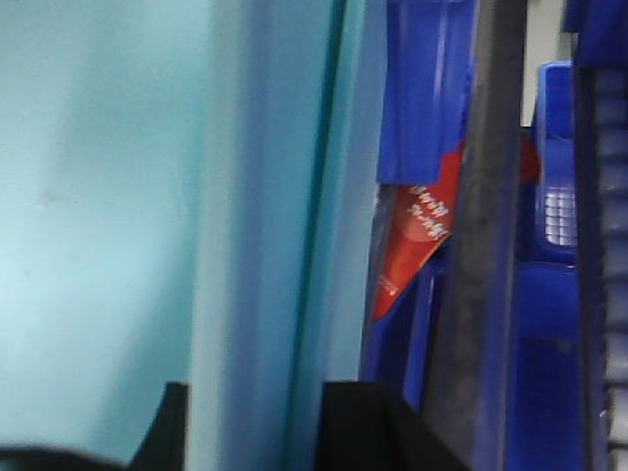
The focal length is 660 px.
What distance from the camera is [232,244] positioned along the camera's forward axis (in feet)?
0.261

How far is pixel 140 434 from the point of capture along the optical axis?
196mm

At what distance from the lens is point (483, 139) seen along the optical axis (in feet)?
1.490

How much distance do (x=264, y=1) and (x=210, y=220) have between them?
0.089 feet

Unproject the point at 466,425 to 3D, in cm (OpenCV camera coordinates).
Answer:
(7.6, 9.6, 33.6)

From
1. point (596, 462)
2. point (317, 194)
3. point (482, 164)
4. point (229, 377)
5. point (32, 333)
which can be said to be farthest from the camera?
point (482, 164)

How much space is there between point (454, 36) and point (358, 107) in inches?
8.74

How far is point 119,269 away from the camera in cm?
20.8

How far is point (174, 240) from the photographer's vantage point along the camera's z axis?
0.209m

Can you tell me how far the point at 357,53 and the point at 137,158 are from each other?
11.5 cm

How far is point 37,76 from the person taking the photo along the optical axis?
216 mm

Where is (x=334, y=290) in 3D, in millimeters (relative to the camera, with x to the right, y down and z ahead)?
(3, 9, 110)

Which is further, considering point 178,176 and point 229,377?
point 178,176

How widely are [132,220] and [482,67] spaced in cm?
35.5

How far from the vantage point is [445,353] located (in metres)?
0.363

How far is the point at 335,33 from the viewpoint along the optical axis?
0.380 feet

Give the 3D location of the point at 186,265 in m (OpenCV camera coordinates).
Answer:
(-0.040, 0.009, 0.206)

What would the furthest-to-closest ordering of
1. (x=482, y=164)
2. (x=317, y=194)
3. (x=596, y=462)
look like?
(x=482, y=164) → (x=596, y=462) → (x=317, y=194)

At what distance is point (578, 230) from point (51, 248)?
0.372 m

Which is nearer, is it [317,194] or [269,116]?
[269,116]

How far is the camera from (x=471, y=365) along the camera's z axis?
0.357 m

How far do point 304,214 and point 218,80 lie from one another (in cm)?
2.9
